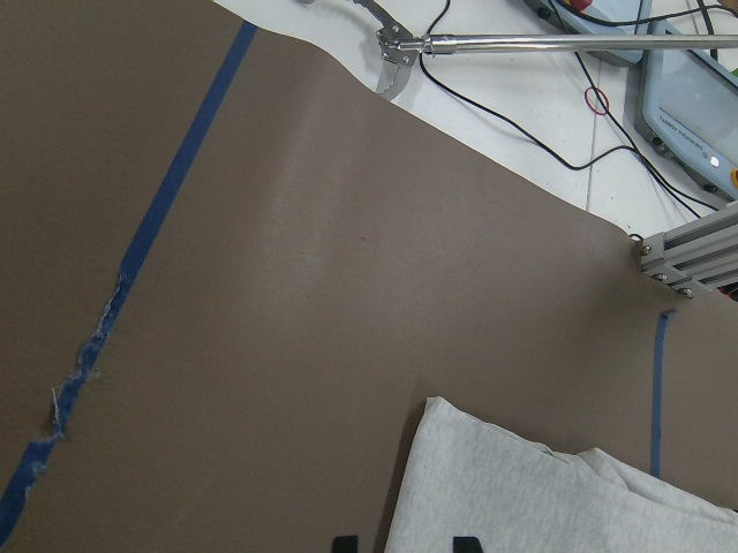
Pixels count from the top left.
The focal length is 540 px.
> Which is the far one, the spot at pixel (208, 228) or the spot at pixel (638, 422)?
the spot at pixel (638, 422)
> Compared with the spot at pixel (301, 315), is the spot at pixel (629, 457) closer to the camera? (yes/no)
no
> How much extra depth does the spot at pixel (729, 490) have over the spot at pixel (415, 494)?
roughly 12.4 centimeters
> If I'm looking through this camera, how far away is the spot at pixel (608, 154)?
roughly 67.5 centimeters
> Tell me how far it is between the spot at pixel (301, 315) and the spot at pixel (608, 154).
roughly 52.2 centimeters
